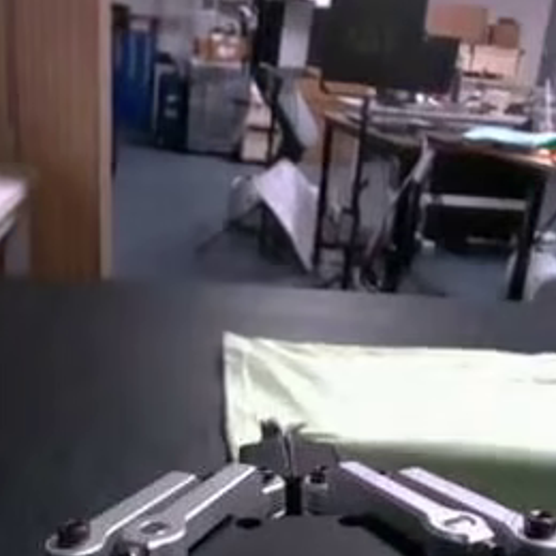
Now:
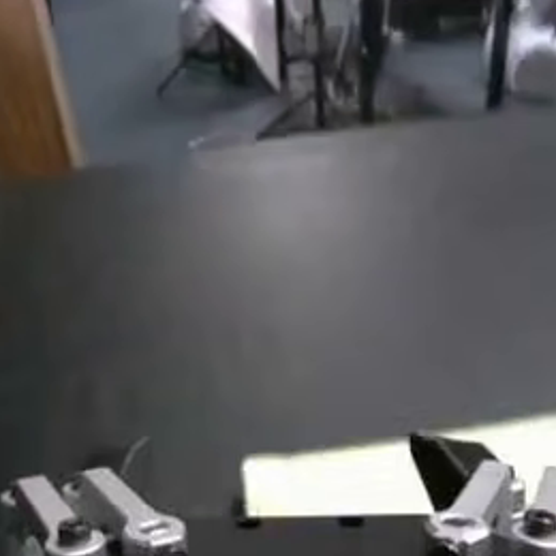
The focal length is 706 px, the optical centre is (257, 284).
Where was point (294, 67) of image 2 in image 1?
[327, 252]
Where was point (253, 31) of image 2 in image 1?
[294, 213]
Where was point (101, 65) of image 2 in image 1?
[148, 219]
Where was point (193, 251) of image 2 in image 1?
[192, 362]
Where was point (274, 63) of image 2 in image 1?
[309, 245]
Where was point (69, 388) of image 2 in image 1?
[53, 449]
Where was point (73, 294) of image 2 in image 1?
[77, 376]
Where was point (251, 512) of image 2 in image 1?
out of view
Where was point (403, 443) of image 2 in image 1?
hidden
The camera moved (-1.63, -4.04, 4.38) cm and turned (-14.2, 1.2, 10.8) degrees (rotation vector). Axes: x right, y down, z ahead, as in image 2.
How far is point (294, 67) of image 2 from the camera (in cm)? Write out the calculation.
In image 1: (327, 252)
Lens distortion: small
Without the rotation = (327, 252) rotated by (14.2, -1.2, -10.8) degrees = (290, 60)
Shift in y = 60 − 67 = -7 px, too small to triangulate
Estimated depth ≈ 335.6 cm
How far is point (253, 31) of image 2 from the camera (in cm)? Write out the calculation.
In image 1: (294, 213)
Lens distortion: small
Without the rotation = (294, 213) rotated by (14.2, -1.2, -10.8) degrees = (249, 24)
Shift in y = 24 − 31 = -7 px, too small to triangulate
Estimated depth ≈ 321.3 cm
